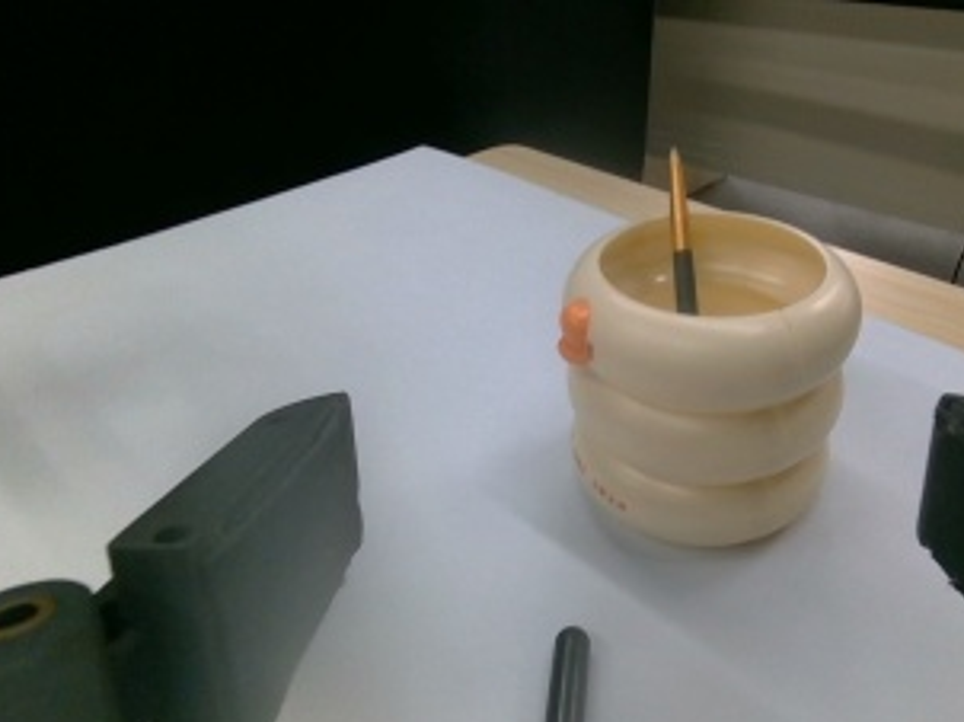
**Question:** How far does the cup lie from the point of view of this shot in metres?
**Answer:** About 0.21 m.

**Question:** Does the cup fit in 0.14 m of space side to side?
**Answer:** Yes.

